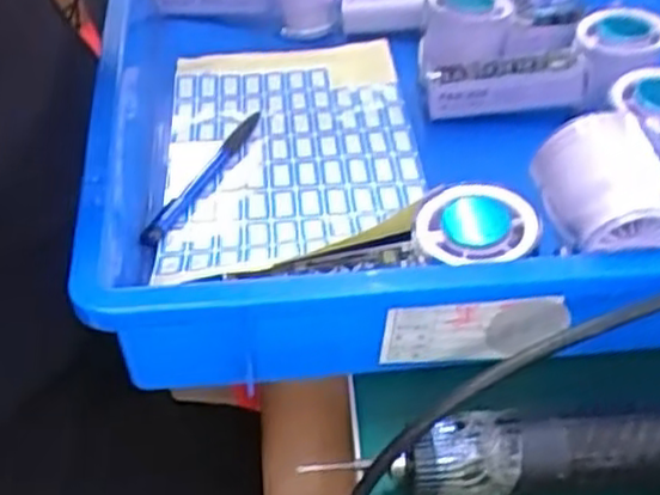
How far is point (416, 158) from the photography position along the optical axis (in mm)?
545

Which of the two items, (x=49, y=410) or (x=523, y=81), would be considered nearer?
(x=49, y=410)

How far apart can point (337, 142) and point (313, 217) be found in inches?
3.08

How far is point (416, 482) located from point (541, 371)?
9.7 cm

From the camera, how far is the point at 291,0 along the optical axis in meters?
0.626

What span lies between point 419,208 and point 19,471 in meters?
0.275

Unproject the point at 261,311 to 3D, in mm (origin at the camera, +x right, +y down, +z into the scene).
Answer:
(-28, 26, 361)

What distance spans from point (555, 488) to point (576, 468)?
12mm

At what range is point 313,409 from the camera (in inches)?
21.67

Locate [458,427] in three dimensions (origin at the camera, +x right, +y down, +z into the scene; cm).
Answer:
(5.2, 7.3, 35.8)

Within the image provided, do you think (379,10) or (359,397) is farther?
(379,10)

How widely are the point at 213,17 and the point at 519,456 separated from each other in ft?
1.524

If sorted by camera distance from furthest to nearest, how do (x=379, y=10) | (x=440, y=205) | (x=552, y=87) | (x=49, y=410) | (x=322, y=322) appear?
1. (x=379, y=10)
2. (x=552, y=87)
3. (x=49, y=410)
4. (x=440, y=205)
5. (x=322, y=322)

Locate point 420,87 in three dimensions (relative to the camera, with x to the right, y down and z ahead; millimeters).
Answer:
(61, -108, 600)

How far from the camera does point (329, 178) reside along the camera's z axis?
527 millimetres

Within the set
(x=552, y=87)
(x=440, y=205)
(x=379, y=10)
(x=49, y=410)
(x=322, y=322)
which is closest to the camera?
(x=322, y=322)

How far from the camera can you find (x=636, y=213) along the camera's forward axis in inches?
14.57

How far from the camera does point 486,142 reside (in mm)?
563

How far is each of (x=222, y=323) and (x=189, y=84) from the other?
295mm

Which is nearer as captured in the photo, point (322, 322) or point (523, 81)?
point (322, 322)

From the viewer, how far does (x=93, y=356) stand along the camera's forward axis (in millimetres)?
505

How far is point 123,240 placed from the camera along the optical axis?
473 millimetres

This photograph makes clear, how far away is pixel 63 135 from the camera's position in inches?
19.95
